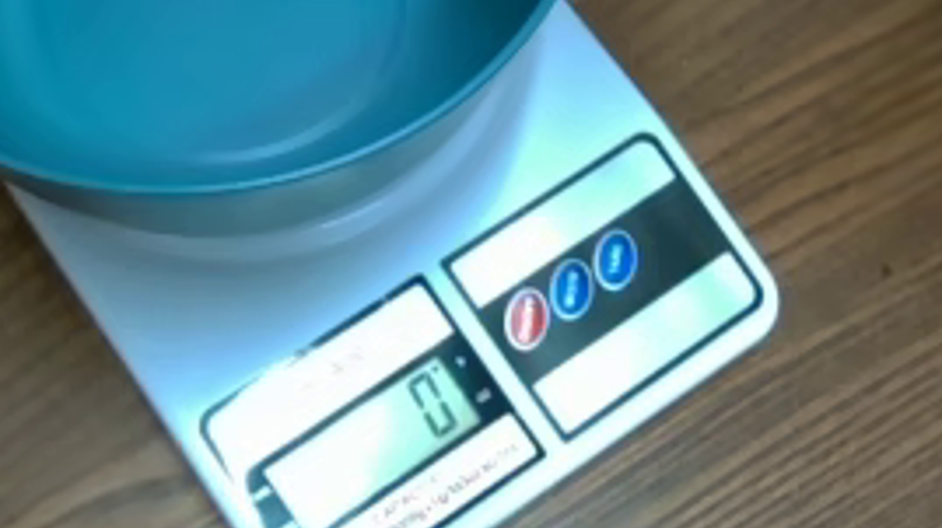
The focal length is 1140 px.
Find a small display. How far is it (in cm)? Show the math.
Pixel: (411, 417)
Endpoints: (284, 505), (462, 387)
Size in the image = sqrt((462 - 284)^2 + (505 - 387)^2) = 214 px
True size ≈ 5.3 cm
Depth = focal length * true size / size in the image = 1140 * 5.3 / 214 = 28.2 cm
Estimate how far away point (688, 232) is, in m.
0.30
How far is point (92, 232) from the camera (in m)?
0.29
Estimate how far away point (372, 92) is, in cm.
28.1
